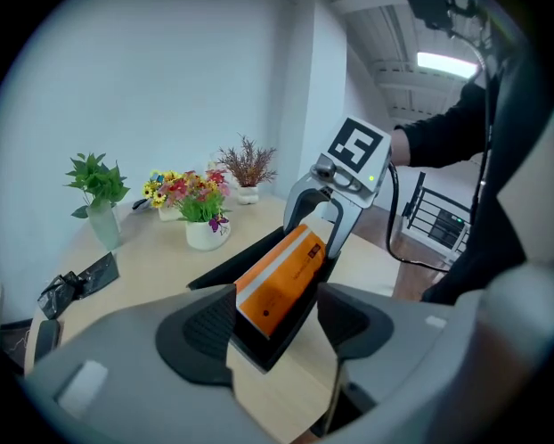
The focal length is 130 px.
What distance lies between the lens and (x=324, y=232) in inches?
17.58

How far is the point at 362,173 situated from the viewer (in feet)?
0.430

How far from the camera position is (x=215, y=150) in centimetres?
76.5

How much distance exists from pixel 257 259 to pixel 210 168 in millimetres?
716

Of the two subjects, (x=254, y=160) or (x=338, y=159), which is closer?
(x=338, y=159)

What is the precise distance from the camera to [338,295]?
0.066 metres

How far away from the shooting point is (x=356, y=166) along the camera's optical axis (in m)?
0.135

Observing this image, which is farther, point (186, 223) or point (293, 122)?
point (293, 122)

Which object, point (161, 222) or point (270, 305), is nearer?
point (270, 305)

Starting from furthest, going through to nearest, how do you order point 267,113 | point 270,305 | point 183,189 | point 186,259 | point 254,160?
point 267,113 → point 254,160 → point 186,259 → point 183,189 → point 270,305

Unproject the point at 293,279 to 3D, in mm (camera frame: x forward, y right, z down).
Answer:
(159, 20, 72)

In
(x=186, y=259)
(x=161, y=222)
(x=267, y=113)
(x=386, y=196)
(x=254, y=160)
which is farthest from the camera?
(x=386, y=196)

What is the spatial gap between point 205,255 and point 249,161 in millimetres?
396

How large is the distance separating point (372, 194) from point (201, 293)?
7.90 inches

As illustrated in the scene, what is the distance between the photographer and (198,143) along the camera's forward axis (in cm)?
67.4

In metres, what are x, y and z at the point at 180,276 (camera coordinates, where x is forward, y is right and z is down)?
(0.239, -0.206, 0.118)

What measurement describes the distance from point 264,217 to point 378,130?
1.429 feet

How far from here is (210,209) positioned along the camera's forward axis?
28.9 cm

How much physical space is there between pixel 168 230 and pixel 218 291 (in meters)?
0.435

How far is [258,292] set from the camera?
13.0 cm

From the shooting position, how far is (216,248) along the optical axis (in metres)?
0.331

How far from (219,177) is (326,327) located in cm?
33.6

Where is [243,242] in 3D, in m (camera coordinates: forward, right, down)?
(0.368, -0.094, 0.056)
